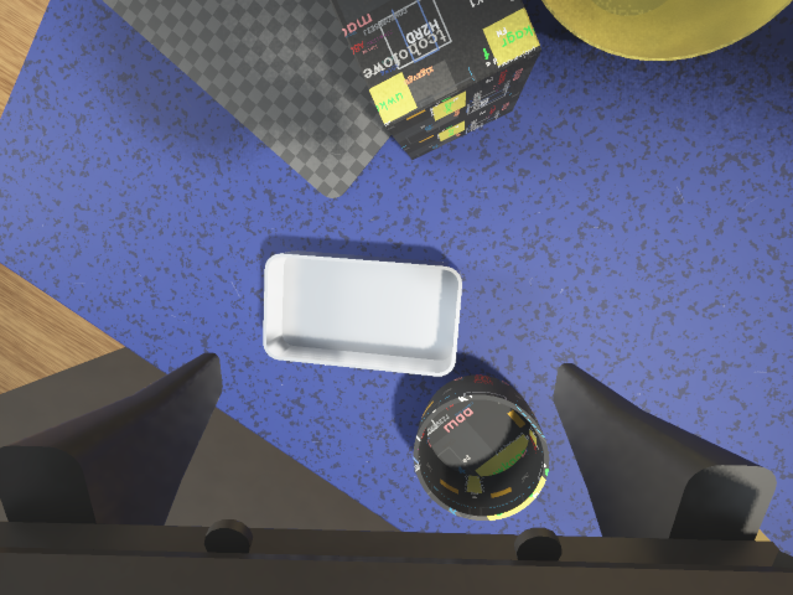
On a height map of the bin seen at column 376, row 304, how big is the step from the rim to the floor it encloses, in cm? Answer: 2.8 cm
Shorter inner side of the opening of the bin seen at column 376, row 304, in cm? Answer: 6.3 cm
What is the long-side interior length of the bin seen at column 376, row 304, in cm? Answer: 11.7 cm
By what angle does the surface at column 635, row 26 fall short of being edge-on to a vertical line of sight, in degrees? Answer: 40°
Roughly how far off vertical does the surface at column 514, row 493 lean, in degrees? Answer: 2°
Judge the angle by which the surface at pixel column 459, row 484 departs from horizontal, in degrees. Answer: 86°
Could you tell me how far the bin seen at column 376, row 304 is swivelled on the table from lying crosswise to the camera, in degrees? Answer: 4°
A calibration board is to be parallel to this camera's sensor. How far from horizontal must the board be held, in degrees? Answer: 12°
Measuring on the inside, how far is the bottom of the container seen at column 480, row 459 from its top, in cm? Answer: 4.3 cm
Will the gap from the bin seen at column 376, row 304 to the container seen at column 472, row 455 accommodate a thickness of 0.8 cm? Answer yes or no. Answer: yes
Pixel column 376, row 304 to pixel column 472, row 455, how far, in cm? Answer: 12.1 cm
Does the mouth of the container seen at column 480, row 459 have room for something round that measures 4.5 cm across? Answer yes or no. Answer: yes
